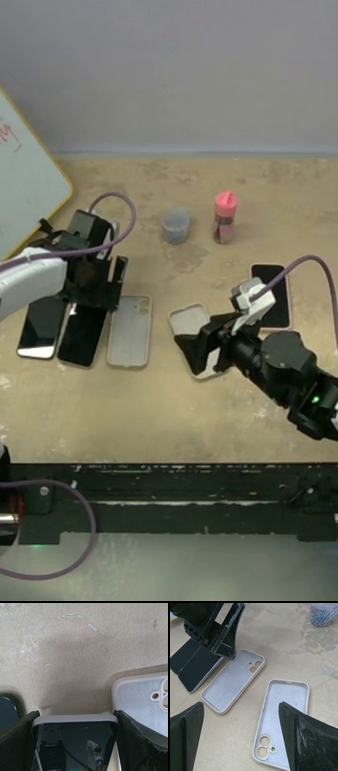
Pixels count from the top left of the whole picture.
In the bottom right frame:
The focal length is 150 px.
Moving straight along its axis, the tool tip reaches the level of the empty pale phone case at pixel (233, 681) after 135 mm.
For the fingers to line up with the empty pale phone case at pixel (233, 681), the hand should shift 18 mm left.
